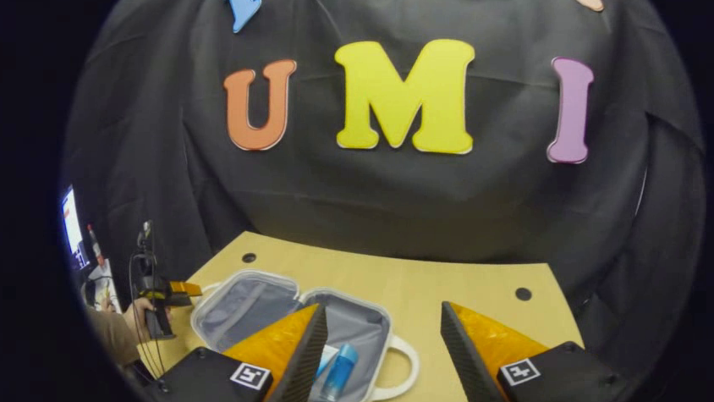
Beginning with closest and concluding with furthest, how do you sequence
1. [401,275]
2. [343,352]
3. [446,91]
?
[343,352] < [446,91] < [401,275]

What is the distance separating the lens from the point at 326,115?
74.5cm

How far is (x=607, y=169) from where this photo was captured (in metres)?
0.53

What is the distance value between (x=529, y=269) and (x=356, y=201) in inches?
22.69

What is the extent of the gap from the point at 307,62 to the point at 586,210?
946mm

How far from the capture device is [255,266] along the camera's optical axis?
32.66 inches

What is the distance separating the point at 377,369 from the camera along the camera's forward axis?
1.316 feet

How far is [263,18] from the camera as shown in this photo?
0.71 metres

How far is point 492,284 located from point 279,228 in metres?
0.71

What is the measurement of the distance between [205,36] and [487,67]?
3.435ft

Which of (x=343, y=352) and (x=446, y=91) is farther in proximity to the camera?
(x=446, y=91)

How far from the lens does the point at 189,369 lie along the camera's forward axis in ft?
0.22

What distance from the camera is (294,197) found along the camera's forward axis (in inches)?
34.08

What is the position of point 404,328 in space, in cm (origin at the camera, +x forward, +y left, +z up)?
(55.9, -10.4, -32.5)

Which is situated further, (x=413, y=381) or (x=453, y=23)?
(x=453, y=23)

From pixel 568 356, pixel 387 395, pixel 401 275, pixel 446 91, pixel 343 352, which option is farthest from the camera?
pixel 401 275

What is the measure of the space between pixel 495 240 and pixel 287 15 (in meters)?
1.01

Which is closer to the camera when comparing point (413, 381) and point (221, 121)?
point (413, 381)

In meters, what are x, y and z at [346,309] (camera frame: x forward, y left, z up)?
(0.588, 0.027, -0.277)

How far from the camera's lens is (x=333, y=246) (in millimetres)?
890

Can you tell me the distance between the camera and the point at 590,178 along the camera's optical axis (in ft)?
1.84

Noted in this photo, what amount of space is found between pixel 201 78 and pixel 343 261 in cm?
95.8

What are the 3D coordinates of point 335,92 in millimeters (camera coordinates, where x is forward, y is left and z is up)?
(715, 63, 340)
